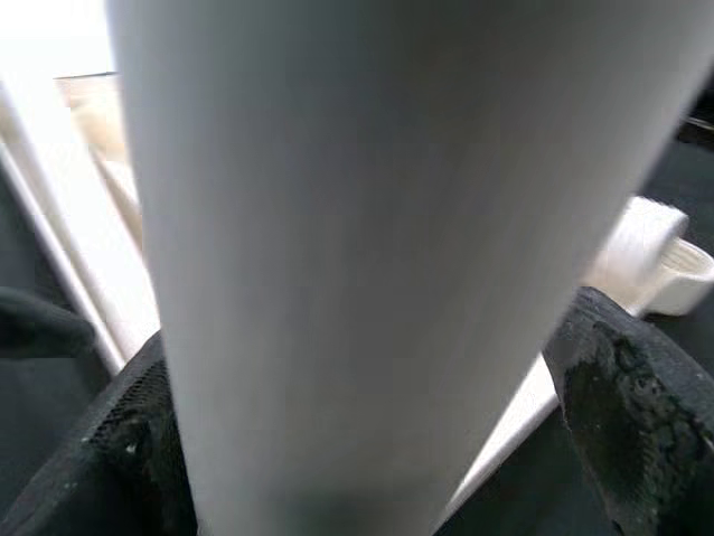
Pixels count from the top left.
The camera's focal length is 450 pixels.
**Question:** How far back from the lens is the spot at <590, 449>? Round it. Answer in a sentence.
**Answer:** The distance between the lens and the spot at <590, 449> is 7 cm.

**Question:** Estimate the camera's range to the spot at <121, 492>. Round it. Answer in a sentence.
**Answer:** The spot at <121, 492> lies at roughly 6 cm from the camera.

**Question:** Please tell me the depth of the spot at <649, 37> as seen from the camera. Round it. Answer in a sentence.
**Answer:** From the lens, the spot at <649, 37> is about 4 cm away.

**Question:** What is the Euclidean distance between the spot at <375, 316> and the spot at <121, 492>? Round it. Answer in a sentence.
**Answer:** The distance from the spot at <375, 316> to the spot at <121, 492> is 4 cm.

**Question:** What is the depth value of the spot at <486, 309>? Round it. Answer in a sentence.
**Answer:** The distance from the camera to the spot at <486, 309> is 5 cm.

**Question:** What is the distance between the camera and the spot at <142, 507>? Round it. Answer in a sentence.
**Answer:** The picture puts the spot at <142, 507> at a depth of 6 cm.

